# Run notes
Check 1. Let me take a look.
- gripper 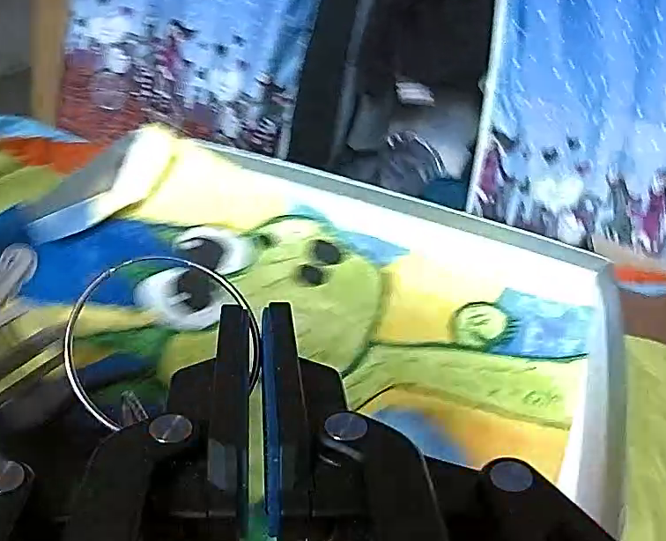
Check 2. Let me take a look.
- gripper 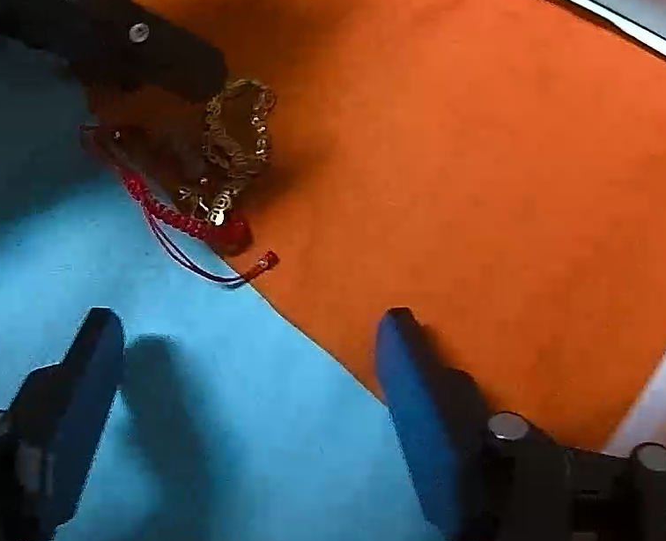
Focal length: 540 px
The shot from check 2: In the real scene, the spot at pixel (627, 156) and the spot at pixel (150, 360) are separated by 14.2 cm, point to point.
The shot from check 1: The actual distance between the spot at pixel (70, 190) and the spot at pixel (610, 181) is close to 92.9 cm.
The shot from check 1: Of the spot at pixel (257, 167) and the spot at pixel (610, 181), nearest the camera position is the spot at pixel (257, 167).
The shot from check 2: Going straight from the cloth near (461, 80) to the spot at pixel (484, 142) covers 2.6 cm.
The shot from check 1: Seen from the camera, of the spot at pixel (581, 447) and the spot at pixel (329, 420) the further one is the spot at pixel (581, 447).
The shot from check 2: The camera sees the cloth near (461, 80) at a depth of 16.4 cm.
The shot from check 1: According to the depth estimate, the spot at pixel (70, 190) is 33.3 cm from the camera.
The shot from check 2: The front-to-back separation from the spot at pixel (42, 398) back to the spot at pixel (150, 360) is 4.3 cm.
